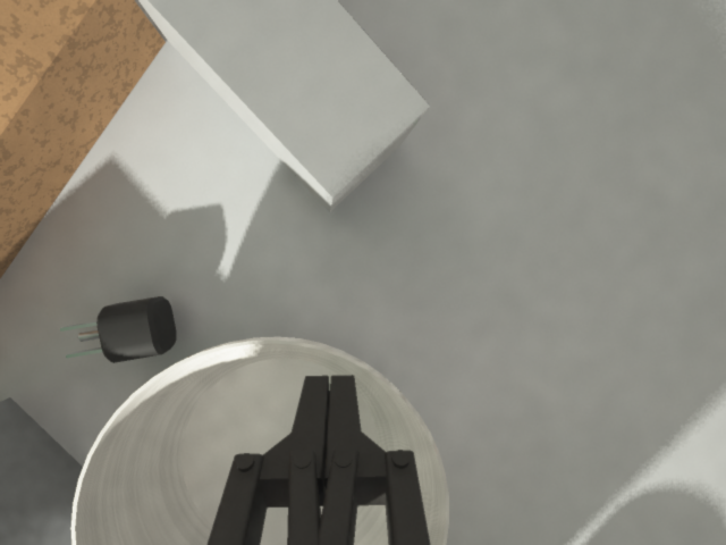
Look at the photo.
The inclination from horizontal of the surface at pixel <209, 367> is 65°.
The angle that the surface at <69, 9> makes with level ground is 0°.
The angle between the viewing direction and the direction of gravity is 6°.
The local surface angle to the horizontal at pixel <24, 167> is 90°.
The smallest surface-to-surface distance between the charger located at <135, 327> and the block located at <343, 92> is 9.0 cm.
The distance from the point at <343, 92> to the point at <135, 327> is 13.7 cm.
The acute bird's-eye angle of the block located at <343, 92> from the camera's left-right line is 46°.
